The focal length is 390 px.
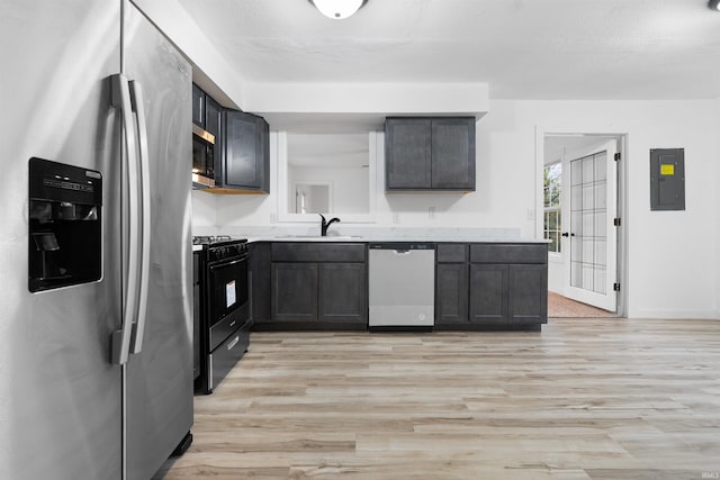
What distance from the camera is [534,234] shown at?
419 cm

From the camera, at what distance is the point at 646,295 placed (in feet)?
13.9

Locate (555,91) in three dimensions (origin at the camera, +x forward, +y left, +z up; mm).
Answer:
(3967, -1978, 1505)

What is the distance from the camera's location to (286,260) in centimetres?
359

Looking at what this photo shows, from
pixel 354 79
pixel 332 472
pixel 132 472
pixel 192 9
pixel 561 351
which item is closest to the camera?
pixel 132 472

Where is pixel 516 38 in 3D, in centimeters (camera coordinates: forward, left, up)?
(290, -116, 149)

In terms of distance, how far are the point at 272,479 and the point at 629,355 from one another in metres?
2.77

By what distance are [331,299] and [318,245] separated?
1.67 feet

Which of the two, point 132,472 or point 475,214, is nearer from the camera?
point 132,472

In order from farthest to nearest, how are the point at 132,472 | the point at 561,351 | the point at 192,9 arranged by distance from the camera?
the point at 561,351 → the point at 192,9 → the point at 132,472

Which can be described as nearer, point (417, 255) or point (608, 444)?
point (608, 444)

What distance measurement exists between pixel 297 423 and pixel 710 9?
352cm

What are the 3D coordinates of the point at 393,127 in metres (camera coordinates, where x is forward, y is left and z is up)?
(3.81, -0.32, 1.09)

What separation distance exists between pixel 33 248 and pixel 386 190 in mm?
3298

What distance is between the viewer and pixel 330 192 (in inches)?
166

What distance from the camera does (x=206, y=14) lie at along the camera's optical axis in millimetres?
2570

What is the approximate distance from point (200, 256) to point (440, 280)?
7.07ft

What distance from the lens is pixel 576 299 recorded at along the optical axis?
205 inches

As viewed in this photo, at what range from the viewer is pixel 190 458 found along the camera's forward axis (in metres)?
1.63

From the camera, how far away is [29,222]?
2.77 ft

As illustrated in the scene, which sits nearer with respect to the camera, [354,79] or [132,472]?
[132,472]

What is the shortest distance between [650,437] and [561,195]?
14.9 feet

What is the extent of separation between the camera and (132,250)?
1.09 m
